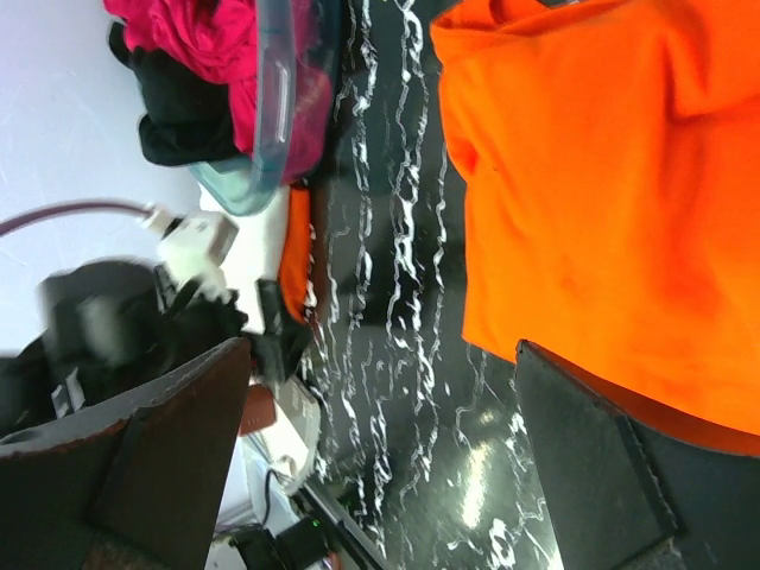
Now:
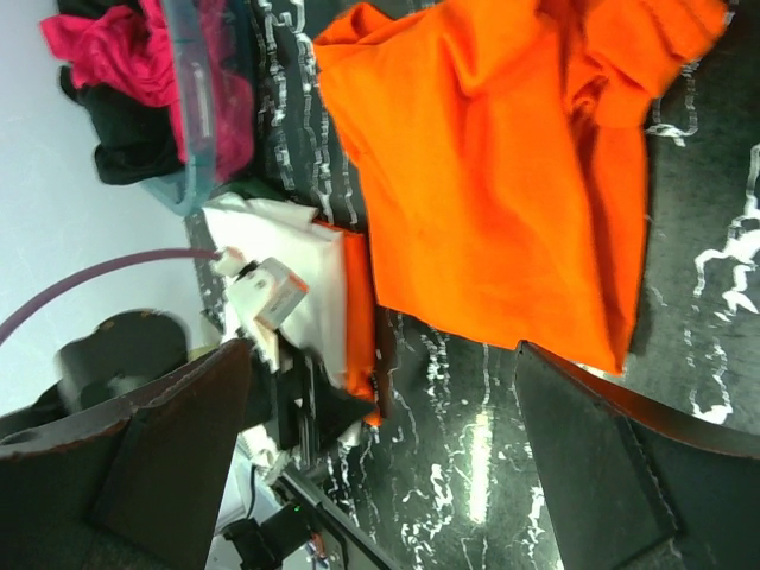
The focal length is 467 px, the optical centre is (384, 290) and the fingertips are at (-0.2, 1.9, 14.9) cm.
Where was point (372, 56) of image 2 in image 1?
[533, 50]
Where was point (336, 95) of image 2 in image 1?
[469, 94]
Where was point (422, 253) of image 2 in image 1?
[560, 304]
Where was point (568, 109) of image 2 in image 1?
out of view
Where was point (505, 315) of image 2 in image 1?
[665, 395]
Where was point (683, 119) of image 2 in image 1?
out of view
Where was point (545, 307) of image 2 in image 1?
[723, 396]
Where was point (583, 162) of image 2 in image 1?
out of view
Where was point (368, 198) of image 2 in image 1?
[475, 219]
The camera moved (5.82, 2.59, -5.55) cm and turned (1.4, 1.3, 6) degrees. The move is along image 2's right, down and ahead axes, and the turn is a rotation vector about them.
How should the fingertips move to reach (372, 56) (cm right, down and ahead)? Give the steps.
Match in image 1: (533, 50)
Lens distortion: small
With the camera's turn undone = (533, 50) rotated by (-1.4, -1.3, -6) degrees = (495, 52)
Shift in x = 495 - 372 = 123 px
Pixels from centre = 495 - 384 = 111 px
Depth = (focal length * move right - pixels from centre * move ahead) / shift = (467 * 5.82 - 111 * (-5.55)) / 123 = (2717.94 - (-616.05)) / 123 = 3333.99 / 123 = 27.1 cm
Right of the camera = (x - centre x) * depth / focal length = (372 - 384) * 27.1 / 467 = -0.7 cm
Down from the camera = (y - centre y) * depth / focal length = (56 - 290) * 27.1 / 467 = -13.6 cm
Offset = (right, down, depth) - fingertips = (-0.7, -13.6, 27.1) - (-0.2, 1.9, 14.9) = (-0.5, -15.5, 12.2) cm
Between the fingers? no
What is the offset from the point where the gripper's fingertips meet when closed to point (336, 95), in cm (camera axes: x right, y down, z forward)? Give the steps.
Match in image 1: (469, 94)
Lens distortion: small
With the camera's turn undone = (469, 94) rotated by (-1.4, -1.3, -6) degrees = (437, 101)
Shift in x = 437 - 336 = 101 px
Pixels from centre = 437 - 384 = 53 px
Depth = (focal length * move right - pixels from centre * move ahead) / shift = (467 * 5.82 - 53 * (-5.55)) / 101 = (2717.94 - (-294.15)) / 101 = 3012.09 / 101 = 29.8 cm
Right of the camera = (x - centre x) * depth / focal length = (336 - 384) * 29.8 / 467 = -3.1 cm
Down from the camera = (y - centre y) * depth / focal length = (95 - 290) * 29.8 / 467 = -12.4 cm
Offset = (right, down, depth) - fingertips = (-3.1, -12.4, 29.8) - (-0.2, 1.9, 14.9) = (-2.9, -14.3, 14.9) cm
Between the fingers? no
